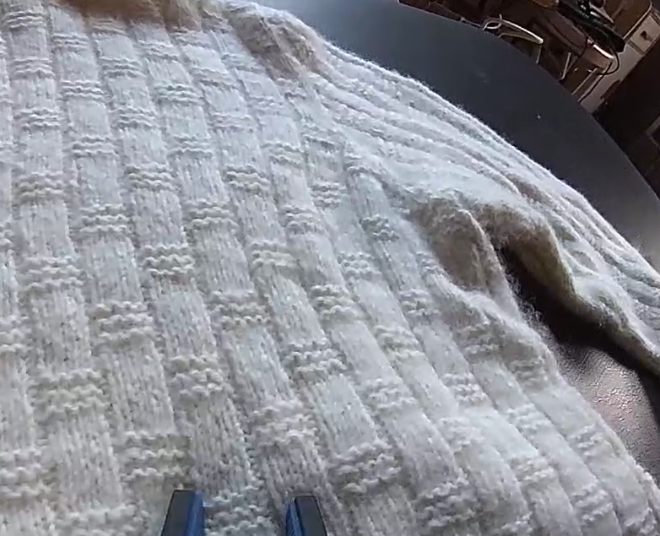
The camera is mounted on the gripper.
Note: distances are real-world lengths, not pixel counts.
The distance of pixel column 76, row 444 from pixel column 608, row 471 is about 160 millimeters.
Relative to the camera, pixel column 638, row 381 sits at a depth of 249 millimeters.
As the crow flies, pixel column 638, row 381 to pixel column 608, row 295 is 54 millimeters.
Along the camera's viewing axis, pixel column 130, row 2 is 209 millimeters out.
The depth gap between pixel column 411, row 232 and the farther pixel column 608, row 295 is 53 millimeters.
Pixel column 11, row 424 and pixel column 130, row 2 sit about 198 millimeters from each other.
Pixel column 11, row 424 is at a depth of 96 millimeters.
